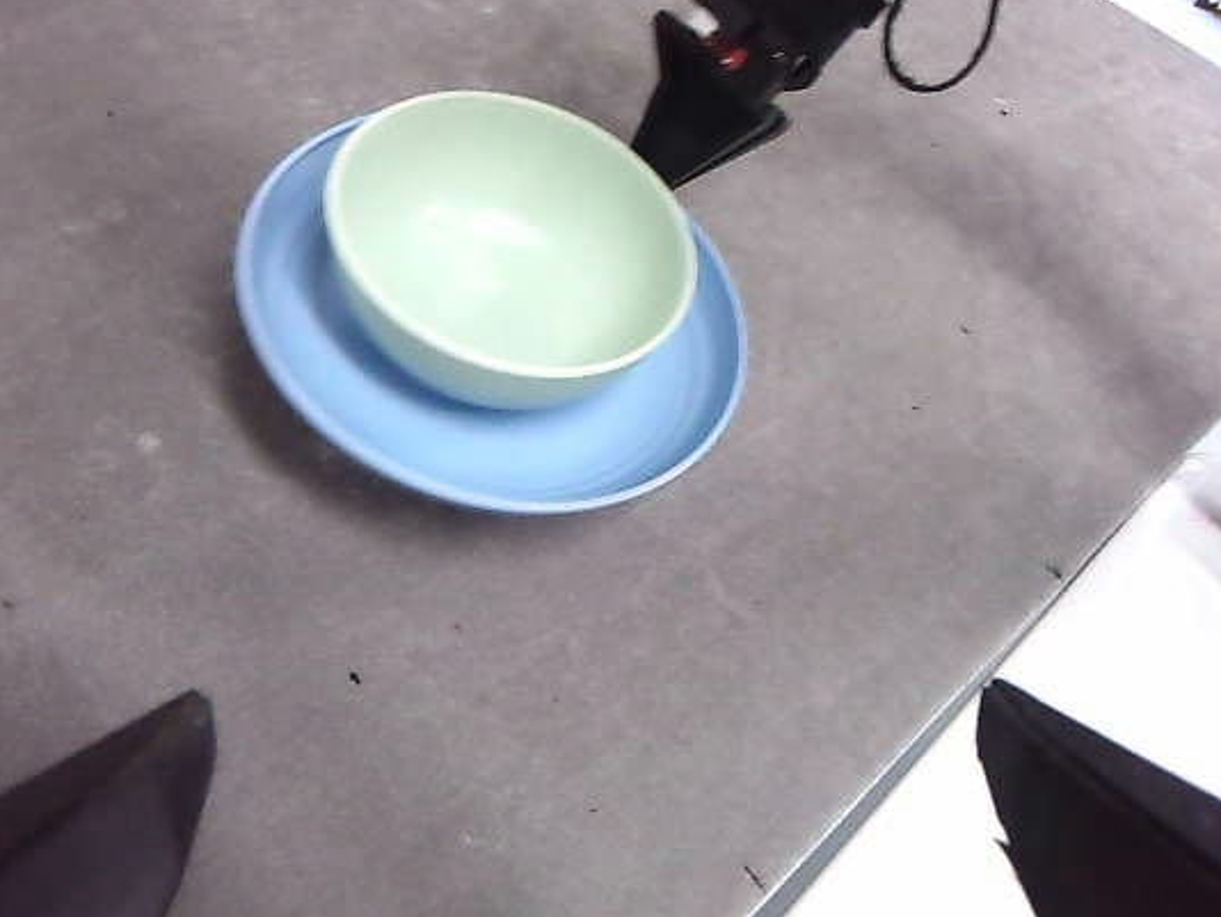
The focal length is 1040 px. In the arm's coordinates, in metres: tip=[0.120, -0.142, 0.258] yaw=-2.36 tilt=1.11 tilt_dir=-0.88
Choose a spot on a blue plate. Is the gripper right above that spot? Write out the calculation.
Blue plate: at (607, 426)
Spot straight below the gripper: below the image
Error right in the image ~ 0.040 m
Error up in the image ~ 0.256 m
Image right, in the arm's axes = (cos(yaw), sin(yaw)) = (cos(-2.36), sin(-2.36)) = (-0.710, -0.704)
Image up, in the arm's axes = (-sin(yaw), cos(yaw)) = (0.704, -0.710)
Move = error right * image right + error up * image up = 0.040 * (-0.710, -0.704) + 0.256 * (0.704, -0.710) = (0.152, -0.210) m
Target = tip + move = (0.120, -0.142) + (0.152, -0.210) = (0.272, -0.352) m
Distance to move = sqrt(0.152**2 + (-0.210)**2) = 0.259 m
Lined up (within 0.02 m)? 0.259 >= 0.02, so no
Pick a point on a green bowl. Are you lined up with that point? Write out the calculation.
Green bowl: at (511, 243)
Spot straight below the gripper: below the image
Error right in the image ~ -0.010 m
Error up in the image ~ 0.335 m
Image right, in the arm's axes = (cos(yaw), sin(yaw)) = (cos(-2.36), sin(-2.36)) = (-0.710, -0.704)
Image up, in the arm's axes = (-sin(yaw), cos(yaw)) = (0.704, -0.710)
Move = error right * image right + error up * image up = -0.010 * (-0.710, -0.704) + 0.335 * (0.704, -0.710) = (0.243, -0.231) m
Target = tip + move = (0.120, -0.142) + (0.243, -0.231) = (0.363, -0.373) m
Distance to move = sqrt(0.243**2 + (-0.231)**2) = 0.335 m
Lined up (within 0.02 m)? 0.335 >= 0.02, so no
